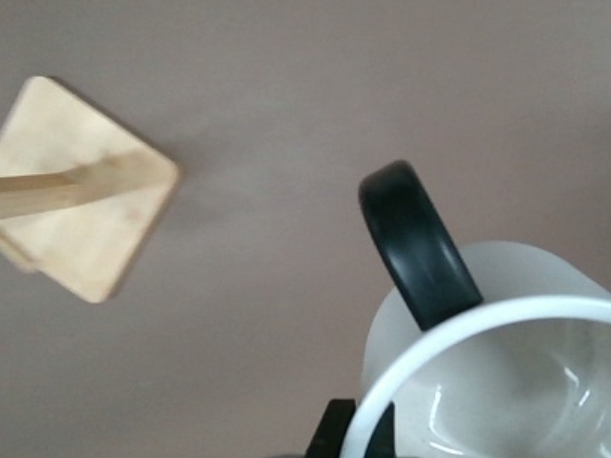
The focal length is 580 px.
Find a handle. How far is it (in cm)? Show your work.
Location: (412, 242)
Endpoints: (376, 171), (452, 316)
Apparent size = sqrt((452 - 376)^2 + (316 - 171)^2) = 164 px
Actual size: about 3.6 cm
Depth = focal length * actual size / apparent size = 580 * 3.6 / 164 = 12.7 cm
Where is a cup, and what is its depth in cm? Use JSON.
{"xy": [569, 424], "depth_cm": 20.2}
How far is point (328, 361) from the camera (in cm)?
55.2
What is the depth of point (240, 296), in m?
0.550
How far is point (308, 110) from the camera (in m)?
0.519
